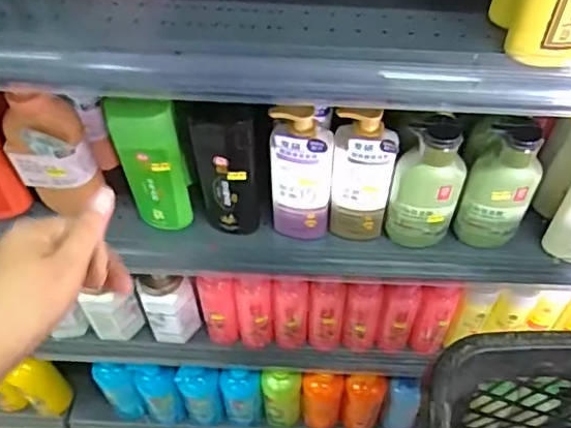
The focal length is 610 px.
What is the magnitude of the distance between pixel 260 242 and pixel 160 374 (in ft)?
1.447

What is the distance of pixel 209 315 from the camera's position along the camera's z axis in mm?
1025

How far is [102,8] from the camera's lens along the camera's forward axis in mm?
599

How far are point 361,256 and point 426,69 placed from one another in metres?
0.360

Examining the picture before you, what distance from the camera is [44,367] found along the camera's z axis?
4.089 ft

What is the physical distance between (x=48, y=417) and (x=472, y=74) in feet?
3.913

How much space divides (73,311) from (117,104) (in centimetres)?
49.4

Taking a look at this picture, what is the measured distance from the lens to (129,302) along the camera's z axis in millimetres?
1043

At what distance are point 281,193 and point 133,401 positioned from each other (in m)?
0.735

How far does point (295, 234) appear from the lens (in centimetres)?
82.3

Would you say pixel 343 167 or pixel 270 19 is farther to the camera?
pixel 343 167

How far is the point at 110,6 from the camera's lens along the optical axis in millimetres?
601

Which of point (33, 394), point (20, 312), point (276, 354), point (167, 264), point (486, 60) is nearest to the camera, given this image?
point (20, 312)

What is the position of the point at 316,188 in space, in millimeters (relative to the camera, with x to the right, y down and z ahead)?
(38, -31, 743)

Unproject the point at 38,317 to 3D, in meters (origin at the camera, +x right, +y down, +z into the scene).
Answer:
(-0.161, 0.068, 0.408)

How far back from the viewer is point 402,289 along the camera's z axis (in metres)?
0.944

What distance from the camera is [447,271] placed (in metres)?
0.898

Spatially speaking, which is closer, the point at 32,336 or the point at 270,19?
the point at 32,336

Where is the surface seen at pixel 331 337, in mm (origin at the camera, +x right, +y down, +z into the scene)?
(82, 218, 1067)

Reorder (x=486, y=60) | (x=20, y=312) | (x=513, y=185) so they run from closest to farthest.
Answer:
1. (x=20, y=312)
2. (x=486, y=60)
3. (x=513, y=185)

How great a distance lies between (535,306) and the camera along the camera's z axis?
0.933 m

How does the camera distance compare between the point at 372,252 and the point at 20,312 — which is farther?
the point at 372,252

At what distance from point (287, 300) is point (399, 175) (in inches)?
13.05
